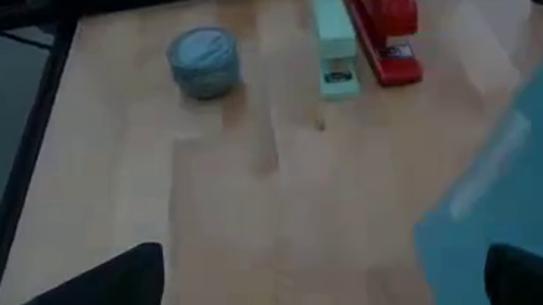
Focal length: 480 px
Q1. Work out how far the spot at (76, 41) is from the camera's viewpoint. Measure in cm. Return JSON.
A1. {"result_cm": 52.9}

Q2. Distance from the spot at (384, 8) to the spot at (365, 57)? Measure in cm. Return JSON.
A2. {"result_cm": 5.3}

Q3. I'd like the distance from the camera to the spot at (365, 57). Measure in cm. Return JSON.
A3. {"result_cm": 44.4}

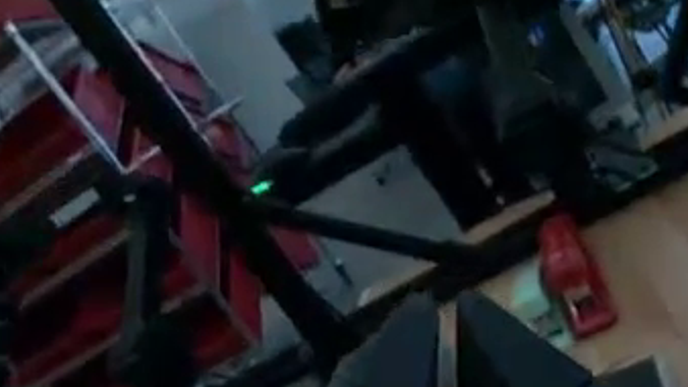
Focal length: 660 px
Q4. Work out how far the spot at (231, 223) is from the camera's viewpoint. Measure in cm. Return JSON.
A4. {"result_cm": 76.0}

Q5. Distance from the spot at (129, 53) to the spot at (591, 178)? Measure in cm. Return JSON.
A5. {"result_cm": 52.0}

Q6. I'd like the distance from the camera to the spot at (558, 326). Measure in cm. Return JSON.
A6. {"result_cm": 56.2}

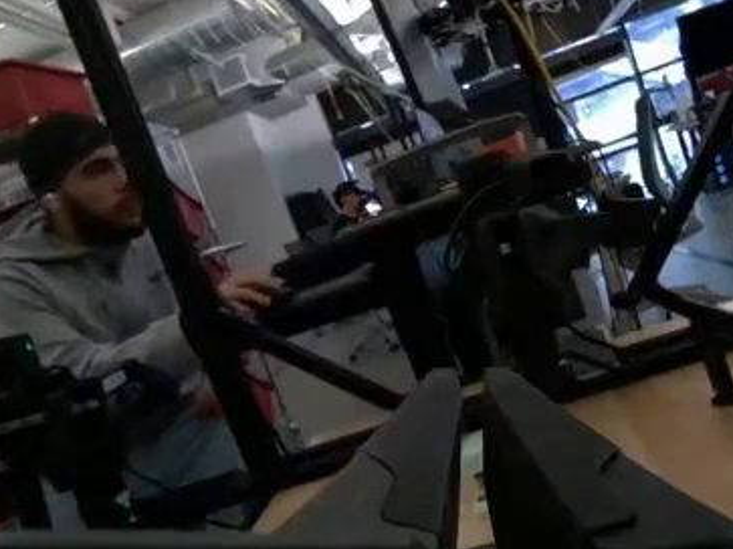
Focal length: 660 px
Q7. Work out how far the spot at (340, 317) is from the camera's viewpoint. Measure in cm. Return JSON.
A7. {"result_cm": 96.5}

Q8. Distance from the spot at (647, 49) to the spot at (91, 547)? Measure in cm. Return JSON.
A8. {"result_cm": 419.2}

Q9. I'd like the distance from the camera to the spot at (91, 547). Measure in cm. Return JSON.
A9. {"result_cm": 3.5}

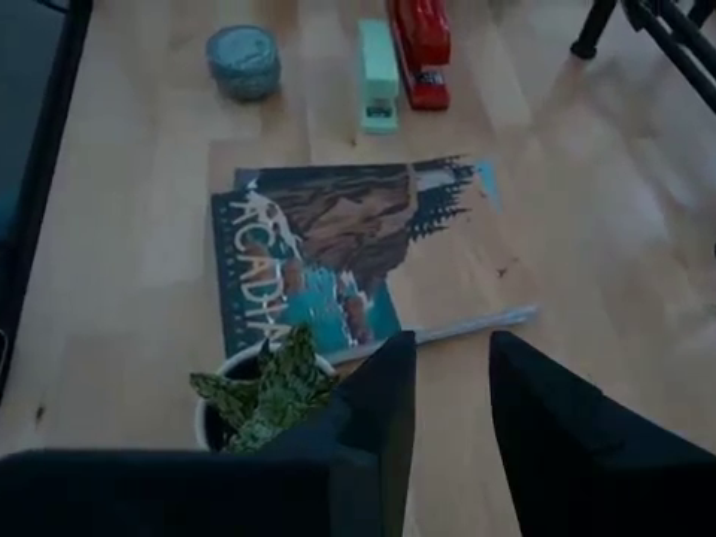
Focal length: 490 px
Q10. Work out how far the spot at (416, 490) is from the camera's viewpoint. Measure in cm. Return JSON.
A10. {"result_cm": 29.2}

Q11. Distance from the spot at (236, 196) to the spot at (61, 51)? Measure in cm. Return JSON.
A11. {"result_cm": 24.2}

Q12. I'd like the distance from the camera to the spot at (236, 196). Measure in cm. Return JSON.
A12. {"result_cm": 40.0}

